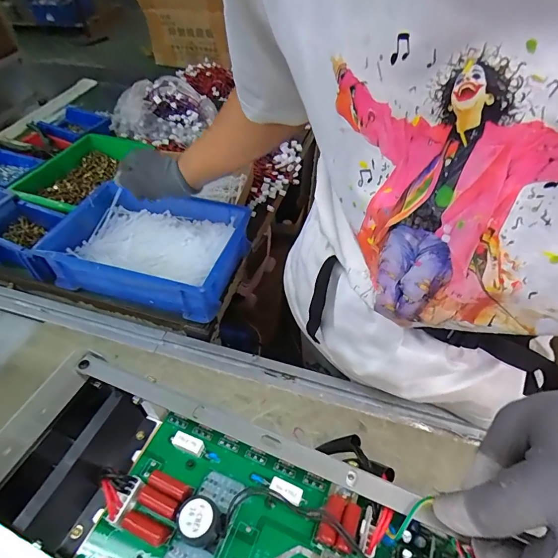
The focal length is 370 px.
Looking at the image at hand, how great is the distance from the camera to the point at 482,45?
0.19 meters

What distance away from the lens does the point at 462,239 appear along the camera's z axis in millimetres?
240

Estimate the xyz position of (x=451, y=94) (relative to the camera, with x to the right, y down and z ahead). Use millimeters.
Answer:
(95, -101, 206)

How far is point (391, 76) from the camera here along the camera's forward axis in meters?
0.22

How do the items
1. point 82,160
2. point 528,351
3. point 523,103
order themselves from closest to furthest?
point 523,103, point 528,351, point 82,160

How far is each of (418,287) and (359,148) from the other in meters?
0.12

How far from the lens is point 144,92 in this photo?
97.9cm

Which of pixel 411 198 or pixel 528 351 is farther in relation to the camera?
pixel 528 351

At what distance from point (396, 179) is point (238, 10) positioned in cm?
22.1

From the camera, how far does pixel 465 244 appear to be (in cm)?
24.2

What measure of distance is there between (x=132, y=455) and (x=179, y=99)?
37.97 inches

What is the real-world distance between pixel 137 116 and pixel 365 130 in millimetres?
849

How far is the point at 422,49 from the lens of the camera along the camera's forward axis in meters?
0.20

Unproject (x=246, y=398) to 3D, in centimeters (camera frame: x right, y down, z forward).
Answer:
(-4.3, 16.2, 50.6)

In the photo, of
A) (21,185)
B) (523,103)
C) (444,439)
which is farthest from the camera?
(21,185)

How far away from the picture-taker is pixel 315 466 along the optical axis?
0.24 metres

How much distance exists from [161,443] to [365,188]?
0.24 meters

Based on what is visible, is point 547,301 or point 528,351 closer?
point 547,301

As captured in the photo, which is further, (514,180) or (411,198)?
(411,198)

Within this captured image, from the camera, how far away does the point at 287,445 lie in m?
0.25

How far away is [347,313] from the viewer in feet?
1.47

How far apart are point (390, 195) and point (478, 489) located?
18.1 cm

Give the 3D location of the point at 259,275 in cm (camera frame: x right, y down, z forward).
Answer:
(-5.7, -1.0, 111.1)
